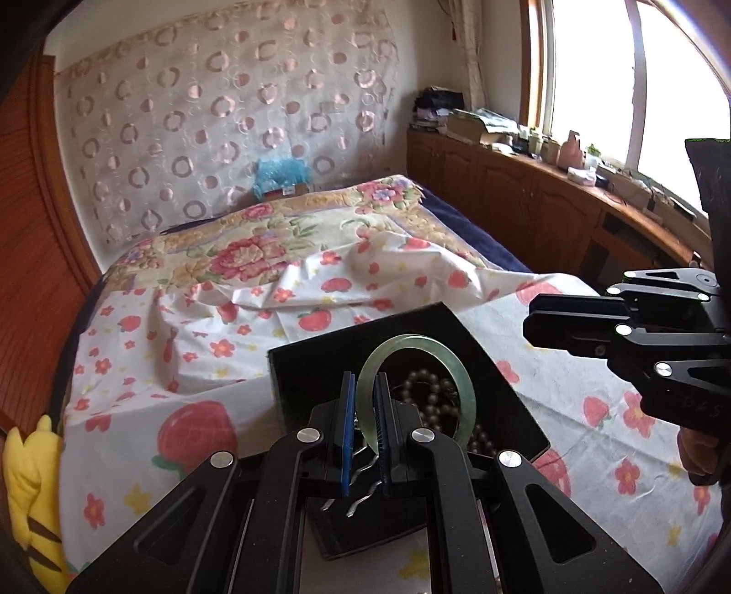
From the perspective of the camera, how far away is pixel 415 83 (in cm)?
154.8

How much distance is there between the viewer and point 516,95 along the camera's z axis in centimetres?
122.2

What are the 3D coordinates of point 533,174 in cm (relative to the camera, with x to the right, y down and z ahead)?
(81.5, -66.0, 106.4)

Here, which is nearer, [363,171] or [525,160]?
[525,160]

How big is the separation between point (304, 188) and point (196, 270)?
1.028 meters

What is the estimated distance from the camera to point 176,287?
759 mm

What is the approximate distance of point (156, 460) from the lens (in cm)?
15.3

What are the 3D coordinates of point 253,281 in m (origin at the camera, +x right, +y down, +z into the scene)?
(-0.325, -0.086, 0.768)

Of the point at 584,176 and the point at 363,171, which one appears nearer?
the point at 584,176

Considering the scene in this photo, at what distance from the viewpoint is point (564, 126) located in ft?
3.821

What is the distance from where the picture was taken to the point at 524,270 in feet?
2.626

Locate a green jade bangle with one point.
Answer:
[418, 389]

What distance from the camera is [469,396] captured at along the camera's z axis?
0.126 m

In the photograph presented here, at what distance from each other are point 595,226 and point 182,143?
224.7 centimetres

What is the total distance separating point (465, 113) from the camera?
4.126 feet

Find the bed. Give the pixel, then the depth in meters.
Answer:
[182, 374], 0.450 meters

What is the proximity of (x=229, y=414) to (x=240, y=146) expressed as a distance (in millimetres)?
1824

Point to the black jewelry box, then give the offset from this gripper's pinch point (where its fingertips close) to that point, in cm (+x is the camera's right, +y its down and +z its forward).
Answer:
(489,388), offset (7.7, 1.3, 2.7)

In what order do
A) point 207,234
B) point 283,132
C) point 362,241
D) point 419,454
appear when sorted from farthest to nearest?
point 283,132
point 207,234
point 362,241
point 419,454

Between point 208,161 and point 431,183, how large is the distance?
1.533 metres
